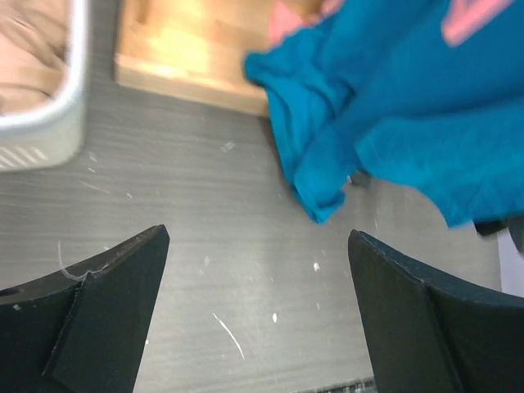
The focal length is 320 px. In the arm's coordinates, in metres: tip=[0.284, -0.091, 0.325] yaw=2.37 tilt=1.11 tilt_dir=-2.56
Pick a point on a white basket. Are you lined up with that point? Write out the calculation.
White basket: pixel (26, 137)
Where the gripper would land if it went straight down: (163, 248)
Gap right in the picture ~ -0.130 m
Gap up in the picture ~ 0.076 m
Picture right, in the arm's axes = (cos(yaw), sin(yaw)) = (cos(2.37), sin(2.37)) = (-0.717, 0.697)
Picture up, in the arm's axes = (-sin(yaw), cos(yaw)) = (-0.697, -0.717)
Move = gap right * picture right + gap up * picture up = -0.130 * (-0.717, 0.697) + 0.076 * (-0.697, -0.717) = (0.040, -0.145) m
Target = tip + move = (0.284, -0.091) + (0.040, -0.145) = (0.324, -0.236) m
Distance to move = sqrt(0.040**2 + (-0.145)**2) = 0.150 m
Lined up (within 0.02 m)? 0.150 >= 0.02, so no
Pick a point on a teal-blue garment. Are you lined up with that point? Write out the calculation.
Teal-blue garment: pixel (370, 93)
Where the gripper would land if it went straight down: (163, 248)
Gap right in the picture ~ 0.220 m
Gap up in the picture ~ 0.196 m
Picture right, in the arm's axes = (cos(yaw), sin(yaw)) = (cos(2.37), sin(2.37)) = (-0.717, 0.697)
Picture up, in the arm's axes = (-sin(yaw), cos(yaw)) = (-0.697, -0.717)
Move = gap right * picture right + gap up * picture up = 0.220 * (-0.717, 0.697) + 0.196 * (-0.697, -0.717) = (-0.294, 0.013) m
Target = tip + move = (0.284, -0.091) + (-0.294, 0.013) = (-0.010, -0.078) m
Distance to move = sqrt((-0.294)**2 + 0.013**2) = 0.294 m
Lined up (within 0.02 m)? 0.294 >= 0.02, so no
